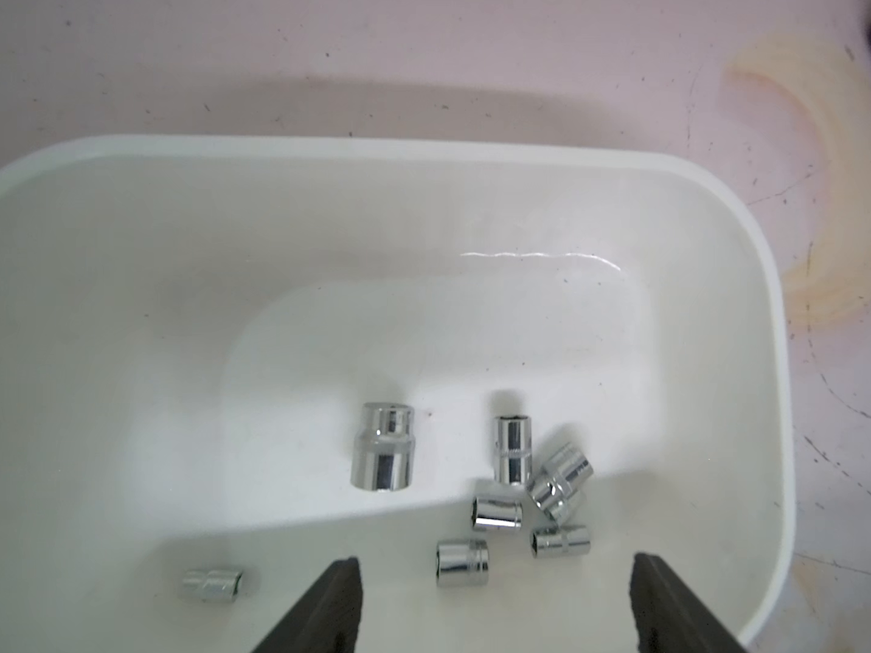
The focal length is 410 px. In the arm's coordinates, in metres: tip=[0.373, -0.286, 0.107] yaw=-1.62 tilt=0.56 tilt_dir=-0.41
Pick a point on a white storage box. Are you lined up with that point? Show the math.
White storage box: pixel (362, 146)
Spot straight below the gripper: (454, 485)
Offset right in the image ≈ -0.033 m
Offset up in the image ≈ 0.104 m
Image right, in the arm's axes = (cos(yaw), sin(yaw)) = (cos(-1.62), sin(-1.62)) = (-0.049, -0.999)
Image up, in the arm's axes = (-sin(yaw), cos(yaw)) = (0.999, -0.049)
Move = offset right × image right + offset up × image up = -0.033 × (-0.049, -0.999) + 0.104 × (0.999, -0.049) = (0.106, 0.028) m
New position = tip + move = (0.373, -0.286) + (0.106, 0.028) = (0.479, -0.258) m
Distance to move = √(0.106² + 0.028²) = 0.110 m
Lined up (within 0.02 m)? 0.110 ≥ 0.02, so no
